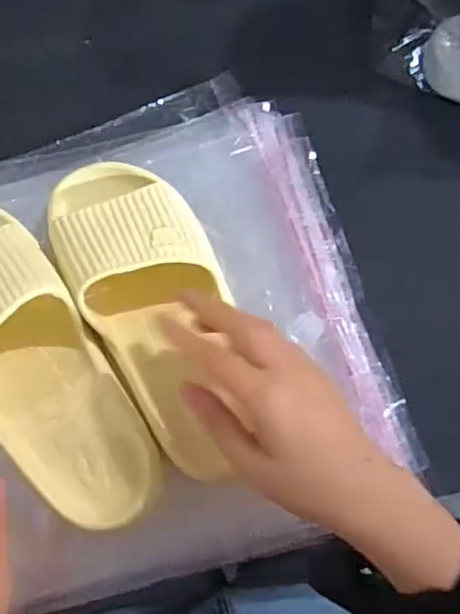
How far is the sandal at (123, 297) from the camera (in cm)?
38.5
